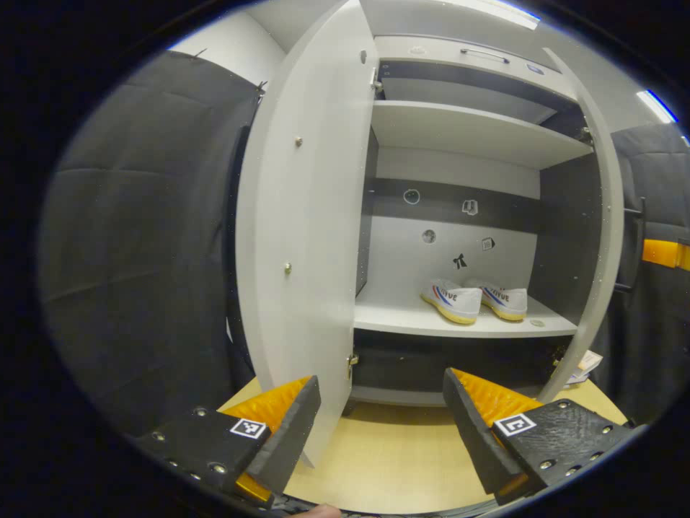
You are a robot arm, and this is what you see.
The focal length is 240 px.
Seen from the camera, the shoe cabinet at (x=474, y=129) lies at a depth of 37.7 cm.
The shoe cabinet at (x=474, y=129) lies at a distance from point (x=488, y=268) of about 45.3 cm.
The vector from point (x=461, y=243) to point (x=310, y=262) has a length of 54.6 cm.
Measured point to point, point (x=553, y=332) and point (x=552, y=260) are 24.9 cm apart.
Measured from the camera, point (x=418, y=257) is 65.0 cm away.
